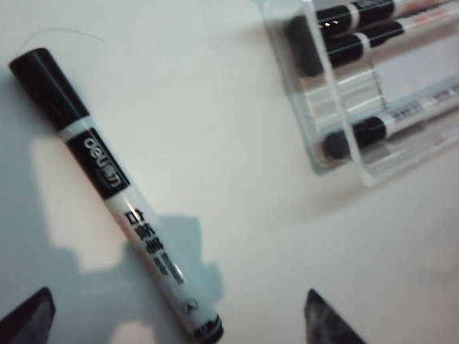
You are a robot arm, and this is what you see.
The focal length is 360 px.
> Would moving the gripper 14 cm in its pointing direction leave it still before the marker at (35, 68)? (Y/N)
N.
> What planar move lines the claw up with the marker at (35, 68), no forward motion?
Roughly 5.9 cm left and 4.2 cm up.
